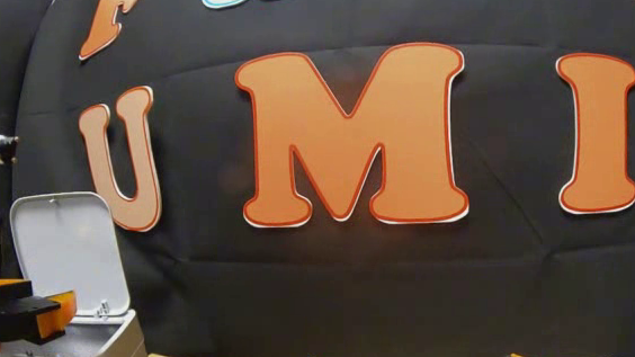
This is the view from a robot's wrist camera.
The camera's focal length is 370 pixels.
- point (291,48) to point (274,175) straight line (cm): 22.7
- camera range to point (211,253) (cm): 59.5
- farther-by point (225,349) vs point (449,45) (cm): 15.0
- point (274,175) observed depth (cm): 54.3
